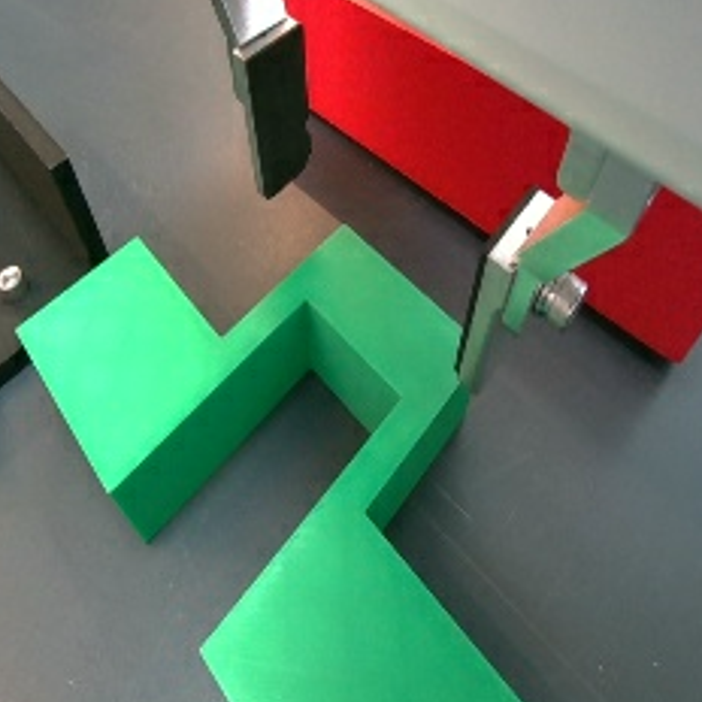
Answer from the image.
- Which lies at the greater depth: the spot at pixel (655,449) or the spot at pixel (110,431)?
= spot at pixel (655,449)
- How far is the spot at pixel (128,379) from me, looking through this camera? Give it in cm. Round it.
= 14
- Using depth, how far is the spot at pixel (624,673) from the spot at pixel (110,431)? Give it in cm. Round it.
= 15
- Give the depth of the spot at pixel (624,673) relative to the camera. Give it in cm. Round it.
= 13
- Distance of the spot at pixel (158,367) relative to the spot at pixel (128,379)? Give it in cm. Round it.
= 1
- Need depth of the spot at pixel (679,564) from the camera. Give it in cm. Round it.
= 15
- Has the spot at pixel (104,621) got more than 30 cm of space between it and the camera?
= no
